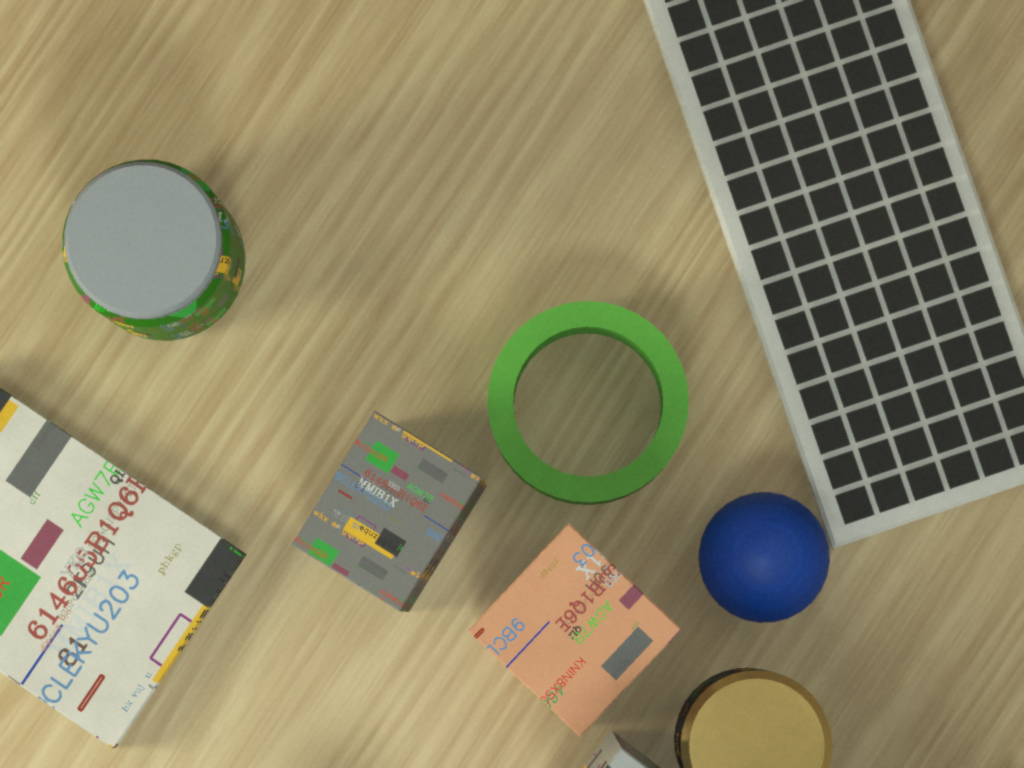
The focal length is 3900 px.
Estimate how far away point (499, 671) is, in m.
2.01
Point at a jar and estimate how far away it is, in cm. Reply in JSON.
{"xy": [153, 250], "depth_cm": 190.6}
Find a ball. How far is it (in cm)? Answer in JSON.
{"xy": [764, 557], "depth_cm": 194.8}
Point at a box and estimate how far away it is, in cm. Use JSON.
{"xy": [574, 630], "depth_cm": 180.8}
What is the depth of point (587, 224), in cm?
202.6
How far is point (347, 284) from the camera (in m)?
2.03
